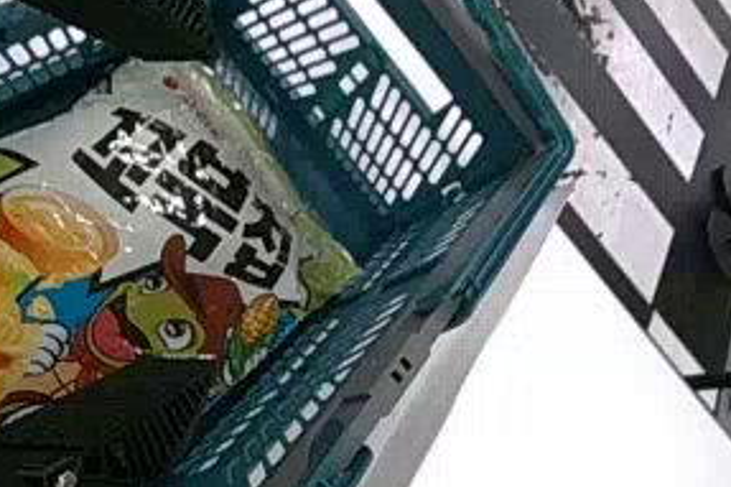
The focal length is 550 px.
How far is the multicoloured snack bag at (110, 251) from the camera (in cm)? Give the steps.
Actual size ≈ 11.2 cm
Edge pixels: (41, 126), (169, 356)
Size in pixels = √((169 − 41)² + (356 − 126)²) = 263 px
Distance from the camera = focal length × actual size ÷ size in pixels = 550 × 11.2 ÷ 263 = 23.4 cm
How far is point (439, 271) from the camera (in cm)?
22.6
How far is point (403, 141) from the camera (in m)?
0.316
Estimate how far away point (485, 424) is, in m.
0.383
